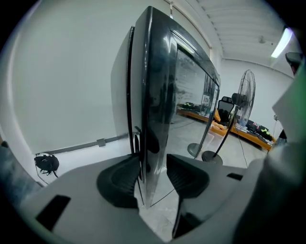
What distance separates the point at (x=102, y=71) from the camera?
42.1 centimeters
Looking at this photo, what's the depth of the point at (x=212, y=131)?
128.0 centimeters
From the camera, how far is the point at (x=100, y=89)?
46.5 centimeters
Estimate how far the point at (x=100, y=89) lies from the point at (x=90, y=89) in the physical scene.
7.5 centimeters
